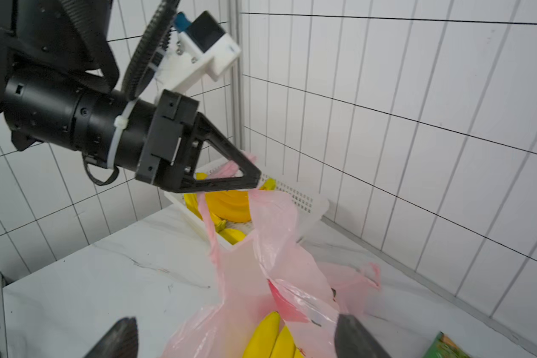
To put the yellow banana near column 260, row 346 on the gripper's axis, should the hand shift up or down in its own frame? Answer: down
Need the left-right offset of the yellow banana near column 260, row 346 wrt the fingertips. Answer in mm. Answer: 37 to the right
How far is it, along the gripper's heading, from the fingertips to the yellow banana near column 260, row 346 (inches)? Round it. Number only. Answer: 8
